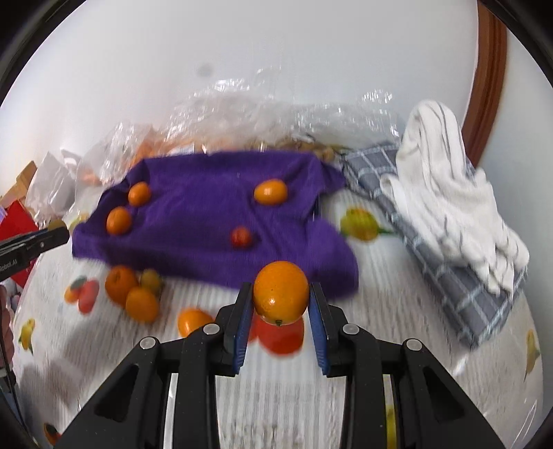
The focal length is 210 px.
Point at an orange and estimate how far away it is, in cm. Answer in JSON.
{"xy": [281, 286], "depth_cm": 10.5}
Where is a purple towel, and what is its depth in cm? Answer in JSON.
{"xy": [202, 197], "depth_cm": 29.2}
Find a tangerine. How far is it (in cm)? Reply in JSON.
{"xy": [139, 193], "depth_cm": 27.1}
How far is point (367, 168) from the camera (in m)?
0.281
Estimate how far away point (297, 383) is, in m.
0.138
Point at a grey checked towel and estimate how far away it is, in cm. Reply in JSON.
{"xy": [453, 292], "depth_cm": 15.4}
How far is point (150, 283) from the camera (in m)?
0.181
